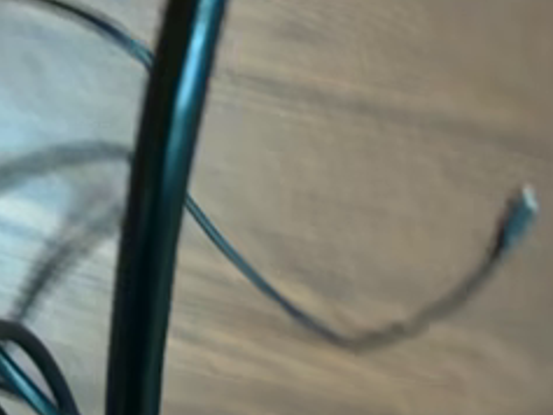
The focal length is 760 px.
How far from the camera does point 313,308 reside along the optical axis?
0.40 m

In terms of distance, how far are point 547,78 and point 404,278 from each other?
0.489ft

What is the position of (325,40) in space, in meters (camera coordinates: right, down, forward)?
(0.022, -0.082, 0.397)

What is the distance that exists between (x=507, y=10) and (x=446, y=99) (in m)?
0.07

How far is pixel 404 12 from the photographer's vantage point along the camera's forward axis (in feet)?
1.39

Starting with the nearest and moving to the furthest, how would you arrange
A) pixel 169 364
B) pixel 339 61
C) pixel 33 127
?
pixel 33 127 → pixel 169 364 → pixel 339 61

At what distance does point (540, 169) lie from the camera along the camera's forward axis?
47.9 centimetres

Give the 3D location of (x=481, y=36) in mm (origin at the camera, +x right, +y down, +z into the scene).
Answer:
(109, -92, 452)

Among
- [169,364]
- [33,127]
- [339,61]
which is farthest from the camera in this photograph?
[339,61]

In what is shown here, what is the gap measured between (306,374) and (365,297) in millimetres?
52

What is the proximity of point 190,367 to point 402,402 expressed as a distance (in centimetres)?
13.4

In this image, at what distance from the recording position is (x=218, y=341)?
0.37 metres

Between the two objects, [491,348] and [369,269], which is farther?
[491,348]

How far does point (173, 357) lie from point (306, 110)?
139 mm

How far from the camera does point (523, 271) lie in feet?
1.55

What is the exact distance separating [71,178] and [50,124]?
0.03m

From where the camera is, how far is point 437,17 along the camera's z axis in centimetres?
43.5

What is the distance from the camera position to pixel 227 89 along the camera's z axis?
1.209ft

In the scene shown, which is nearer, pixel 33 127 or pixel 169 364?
pixel 33 127

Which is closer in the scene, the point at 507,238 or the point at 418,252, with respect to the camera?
the point at 418,252

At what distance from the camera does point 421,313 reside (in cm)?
43.4

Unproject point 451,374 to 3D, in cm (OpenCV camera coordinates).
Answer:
(9.7, 9.5, 44.7)

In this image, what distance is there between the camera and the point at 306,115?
39.3 cm
